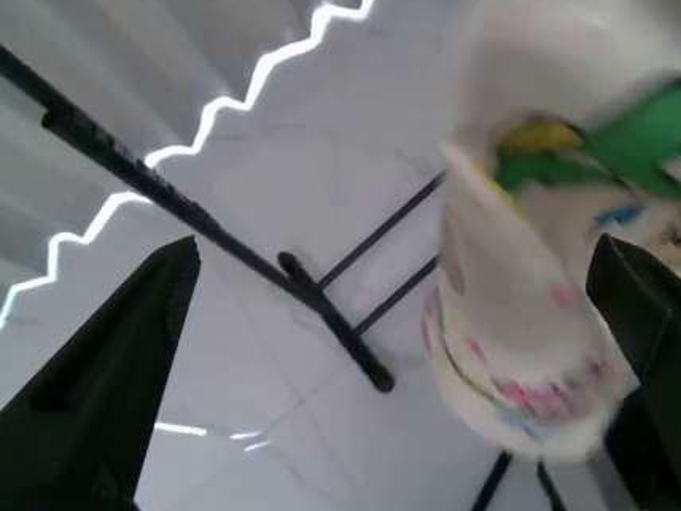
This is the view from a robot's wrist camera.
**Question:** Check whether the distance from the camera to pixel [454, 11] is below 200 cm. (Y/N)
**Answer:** Y

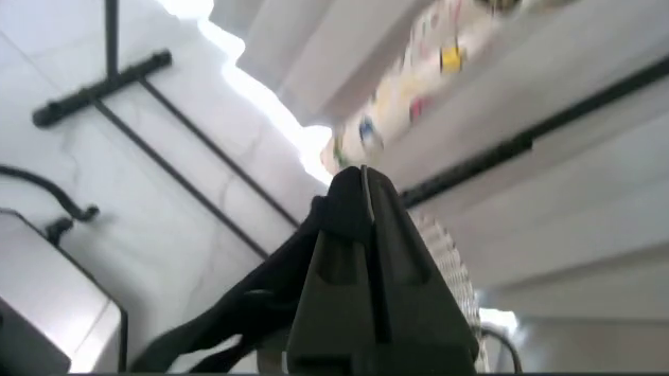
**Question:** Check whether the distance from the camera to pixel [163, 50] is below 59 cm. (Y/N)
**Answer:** N

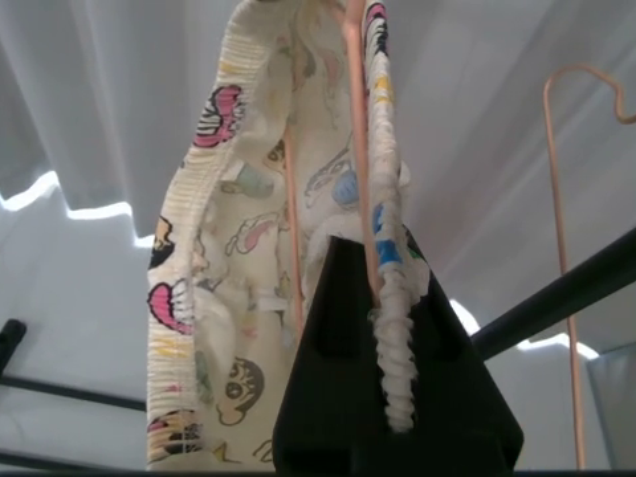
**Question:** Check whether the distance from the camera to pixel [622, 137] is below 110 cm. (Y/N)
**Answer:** Y

